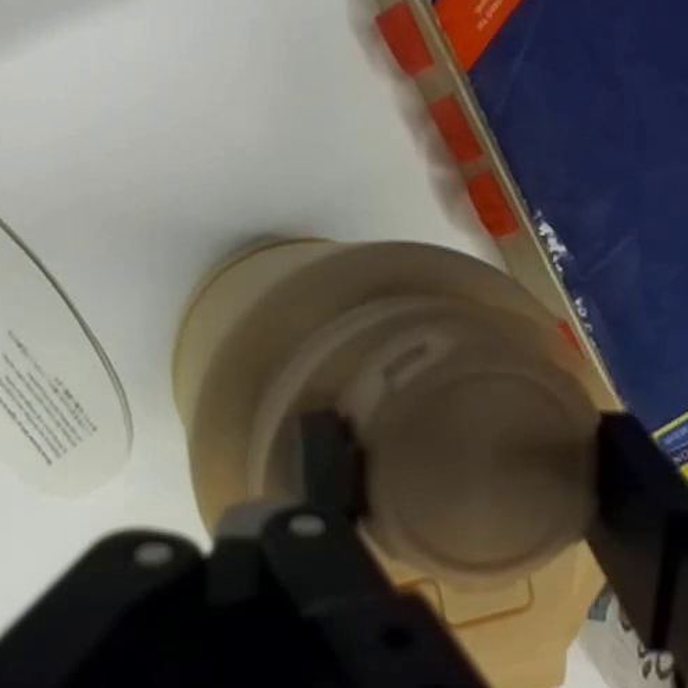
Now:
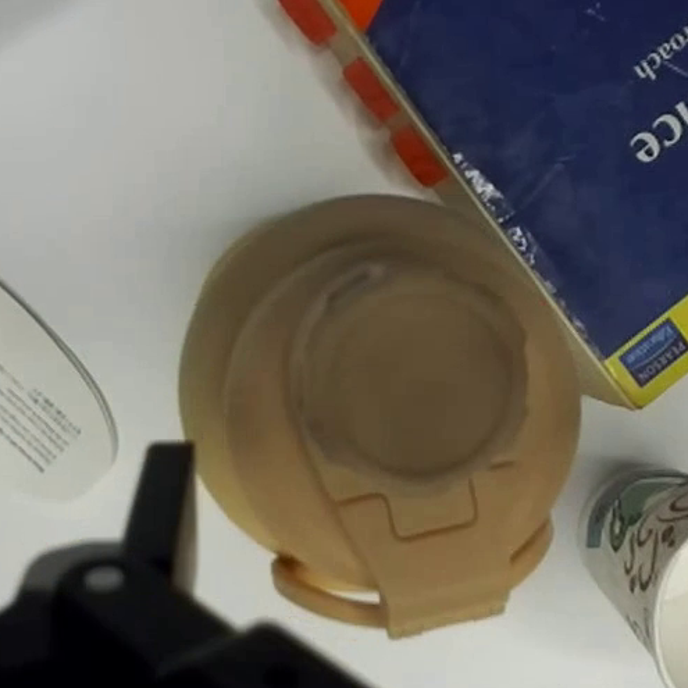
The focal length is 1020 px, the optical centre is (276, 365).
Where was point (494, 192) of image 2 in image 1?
[565, 254]
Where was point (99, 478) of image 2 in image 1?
[108, 479]
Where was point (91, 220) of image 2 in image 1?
[142, 212]
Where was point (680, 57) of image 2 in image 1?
out of view
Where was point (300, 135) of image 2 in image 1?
[370, 161]
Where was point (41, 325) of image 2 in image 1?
[72, 312]
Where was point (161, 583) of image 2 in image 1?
on the gripper
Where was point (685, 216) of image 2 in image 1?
out of view
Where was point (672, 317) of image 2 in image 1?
out of view
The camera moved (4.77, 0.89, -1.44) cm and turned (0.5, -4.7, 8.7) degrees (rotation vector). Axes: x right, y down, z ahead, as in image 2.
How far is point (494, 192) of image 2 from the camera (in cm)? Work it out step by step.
In image 1: (565, 254)
Lens distortion: small
With the camera's turn undone = (565, 254) rotated by (-0.5, 4.7, -8.7) degrees = (637, 210)
Disparity in x = 637 - 494 = 143 px
Pixels from centre = 637 - 276 = 361 px
Depth = (focal length * move right - pixels from centre * move ahead) / disparity = (1020 * 4.77 - 361 * (-1.44)) / 143 = (4865.4 - (-519.84)) / 143 = 5385.24 / 143 = 37.7 cm
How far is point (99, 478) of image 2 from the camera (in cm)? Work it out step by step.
In image 1: (108, 479)
Lens distortion: small
With the camera's turn undone = (108, 479) rotated by (-0.5, 4.7, -8.7) degrees = (212, 504)
Disparity in x = 212 - 99 = 113 px
Pixels from centre = 212 - 276 = -64 px
Depth = (focal length * move right - pixels from centre * move ahead) / disparity = (1020 * 4.77 - (-64) * (-1.44)) / 113 = (4865.4 - 92.16) / 113 = 4773.24 / 113 = 42.2 cm
